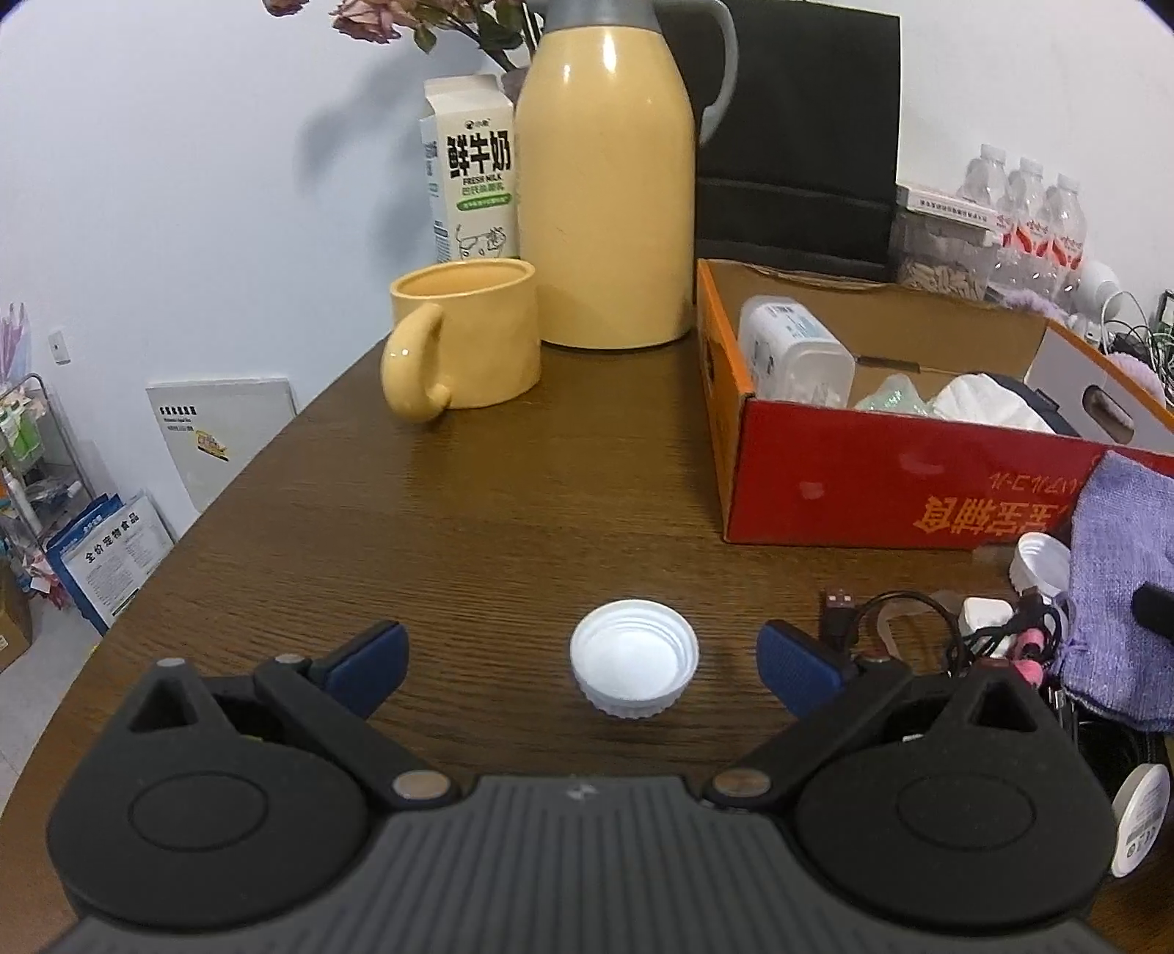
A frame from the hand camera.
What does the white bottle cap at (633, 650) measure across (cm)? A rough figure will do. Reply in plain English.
Probably around 4 centimeters.
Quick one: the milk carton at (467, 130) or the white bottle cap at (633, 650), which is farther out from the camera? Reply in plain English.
the milk carton
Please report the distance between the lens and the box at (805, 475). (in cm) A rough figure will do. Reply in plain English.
Close to 20 centimeters.
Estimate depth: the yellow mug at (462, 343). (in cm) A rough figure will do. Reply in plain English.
Roughly 31 centimeters.
